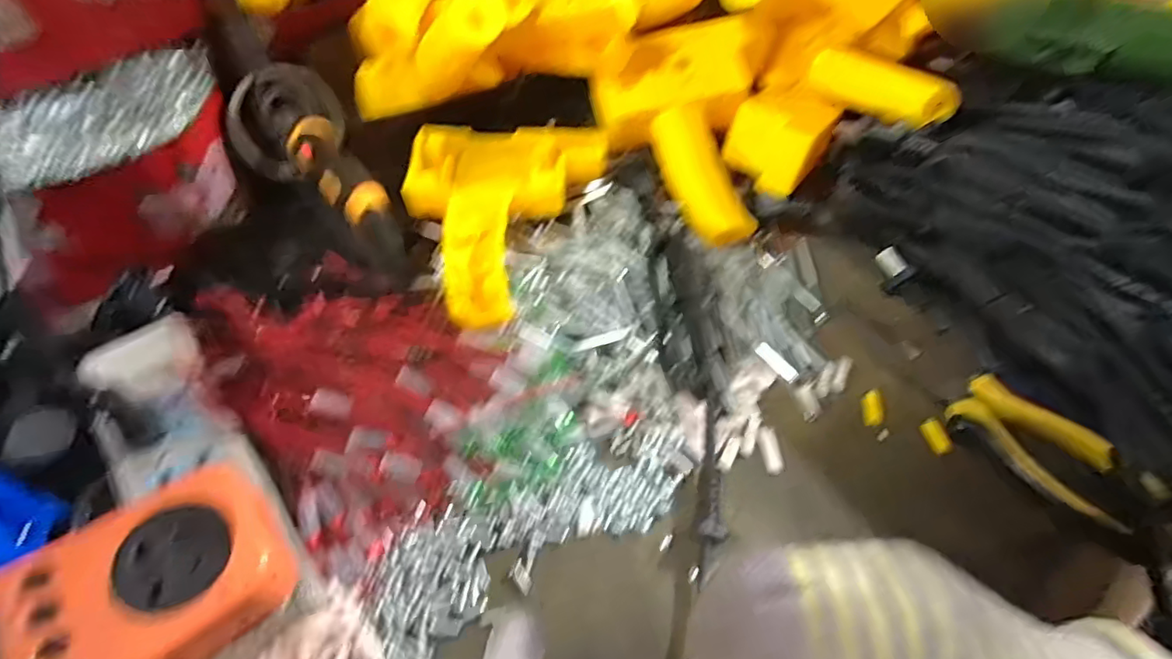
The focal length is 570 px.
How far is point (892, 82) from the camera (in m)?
0.392
